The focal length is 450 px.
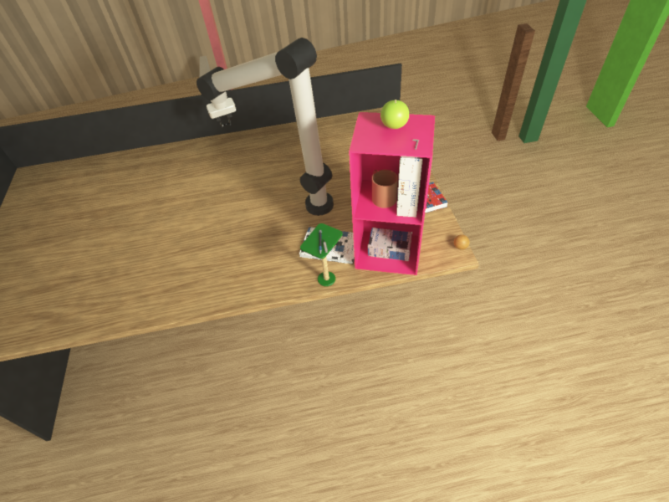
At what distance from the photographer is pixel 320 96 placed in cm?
218.8

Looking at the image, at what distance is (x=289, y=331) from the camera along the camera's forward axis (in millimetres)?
2325

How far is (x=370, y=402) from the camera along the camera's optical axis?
206.1 cm

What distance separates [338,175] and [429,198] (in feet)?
1.395

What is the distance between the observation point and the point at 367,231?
175.3cm

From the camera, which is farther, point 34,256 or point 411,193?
point 34,256

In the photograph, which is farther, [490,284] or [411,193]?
[490,284]

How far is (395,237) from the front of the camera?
1643mm

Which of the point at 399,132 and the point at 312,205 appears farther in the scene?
the point at 312,205

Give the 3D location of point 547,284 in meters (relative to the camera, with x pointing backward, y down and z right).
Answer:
(-2.405, 0.183, 1.150)

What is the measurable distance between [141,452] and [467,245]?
1.668 meters

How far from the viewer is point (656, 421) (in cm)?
192.6

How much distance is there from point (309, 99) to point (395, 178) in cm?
38.5

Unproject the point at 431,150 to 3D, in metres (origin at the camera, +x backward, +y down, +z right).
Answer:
(-1.211, -0.274, 0.263)

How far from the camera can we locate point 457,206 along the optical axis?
282.3cm

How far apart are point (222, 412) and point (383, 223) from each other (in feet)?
3.849

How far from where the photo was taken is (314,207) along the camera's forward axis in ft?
5.963

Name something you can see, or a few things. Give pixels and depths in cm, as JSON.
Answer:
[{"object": "box", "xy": [409, 186], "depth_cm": 132.6}, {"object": "ball", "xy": [462, 242], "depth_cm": 163.0}, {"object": "mug", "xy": [384, 192], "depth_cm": 140.5}]
